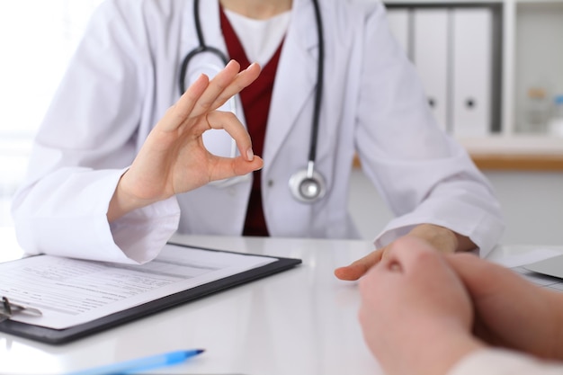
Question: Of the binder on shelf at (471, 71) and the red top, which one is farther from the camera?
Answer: the binder on shelf

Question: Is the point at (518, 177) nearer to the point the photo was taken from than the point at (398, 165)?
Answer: no

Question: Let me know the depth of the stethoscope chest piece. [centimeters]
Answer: 123 centimetres

